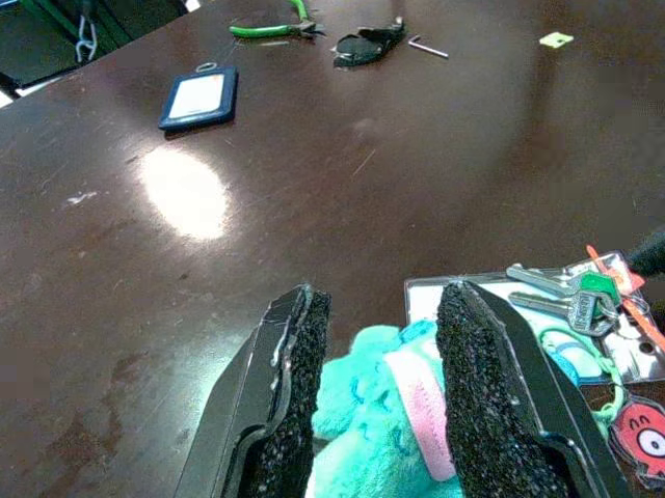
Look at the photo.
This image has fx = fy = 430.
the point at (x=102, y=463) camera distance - 191mm.
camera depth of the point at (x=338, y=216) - 276mm.
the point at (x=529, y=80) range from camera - 339mm.
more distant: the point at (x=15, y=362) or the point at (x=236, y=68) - The point at (x=236, y=68).
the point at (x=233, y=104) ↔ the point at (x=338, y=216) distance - 211mm.
